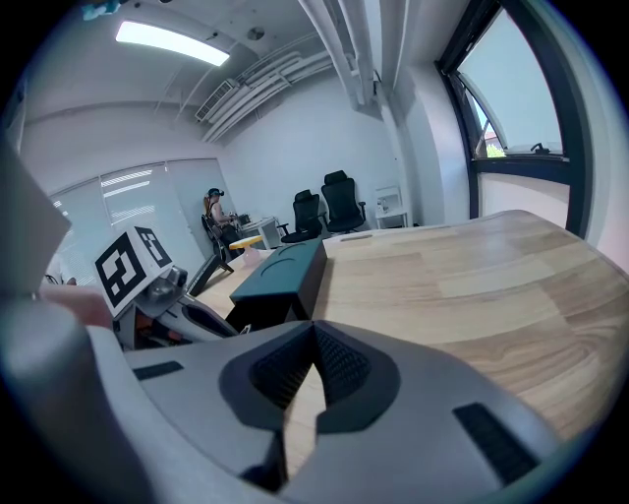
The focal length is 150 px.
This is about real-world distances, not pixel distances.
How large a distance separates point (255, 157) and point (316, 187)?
1.374 meters

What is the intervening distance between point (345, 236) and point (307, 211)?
74.35 inches

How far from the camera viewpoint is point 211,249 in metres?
2.441

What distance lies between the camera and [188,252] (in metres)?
2.059

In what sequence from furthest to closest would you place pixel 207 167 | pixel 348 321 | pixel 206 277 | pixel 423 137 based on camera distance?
1. pixel 207 167
2. pixel 423 137
3. pixel 206 277
4. pixel 348 321

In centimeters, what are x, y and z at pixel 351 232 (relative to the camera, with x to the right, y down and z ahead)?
(59.1, -26.3, 234.4)

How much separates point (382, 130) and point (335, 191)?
3.845 ft

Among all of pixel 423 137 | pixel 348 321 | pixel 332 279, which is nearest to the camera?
pixel 348 321

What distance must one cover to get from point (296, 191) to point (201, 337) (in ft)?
8.648

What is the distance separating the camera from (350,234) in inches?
23.15

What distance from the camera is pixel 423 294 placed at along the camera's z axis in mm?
204

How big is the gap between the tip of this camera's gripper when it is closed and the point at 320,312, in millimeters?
157

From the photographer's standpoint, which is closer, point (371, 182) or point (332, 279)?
point (332, 279)

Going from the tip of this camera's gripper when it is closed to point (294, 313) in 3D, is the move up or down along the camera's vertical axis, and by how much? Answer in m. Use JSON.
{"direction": "down", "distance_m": 0.049}

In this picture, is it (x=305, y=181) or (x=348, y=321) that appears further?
(x=305, y=181)

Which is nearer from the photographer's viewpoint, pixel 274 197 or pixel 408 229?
pixel 408 229

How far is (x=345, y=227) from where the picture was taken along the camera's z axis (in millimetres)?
1918

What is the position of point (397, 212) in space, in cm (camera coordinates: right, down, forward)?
(108.8, -48.6, 177.2)

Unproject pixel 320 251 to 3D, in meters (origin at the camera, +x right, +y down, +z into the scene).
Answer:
(0.016, 0.006, 0.384)

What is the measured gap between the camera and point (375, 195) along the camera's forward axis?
206.6 centimetres

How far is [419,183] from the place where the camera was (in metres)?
1.598

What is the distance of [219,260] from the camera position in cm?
56.3

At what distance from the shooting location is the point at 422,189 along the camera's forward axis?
5.004 feet

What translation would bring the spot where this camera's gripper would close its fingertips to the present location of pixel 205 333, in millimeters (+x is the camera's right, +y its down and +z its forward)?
(-109, 37, 18)

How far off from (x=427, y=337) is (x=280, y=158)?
287.0cm

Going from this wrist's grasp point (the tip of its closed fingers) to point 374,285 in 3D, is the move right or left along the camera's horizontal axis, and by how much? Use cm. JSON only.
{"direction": "right", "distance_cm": 12.3}

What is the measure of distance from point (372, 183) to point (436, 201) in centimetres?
111.5
